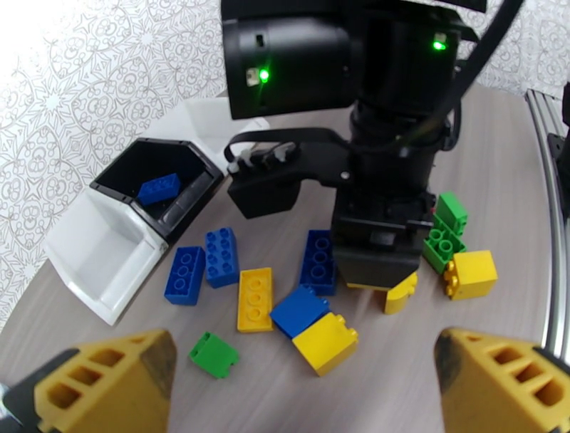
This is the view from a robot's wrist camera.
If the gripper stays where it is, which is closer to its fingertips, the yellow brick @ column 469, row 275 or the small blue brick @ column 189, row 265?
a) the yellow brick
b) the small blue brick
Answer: a
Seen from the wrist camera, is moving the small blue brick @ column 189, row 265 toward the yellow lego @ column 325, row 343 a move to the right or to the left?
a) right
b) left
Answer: a
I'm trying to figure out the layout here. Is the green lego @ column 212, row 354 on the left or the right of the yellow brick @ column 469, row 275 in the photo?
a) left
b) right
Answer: a
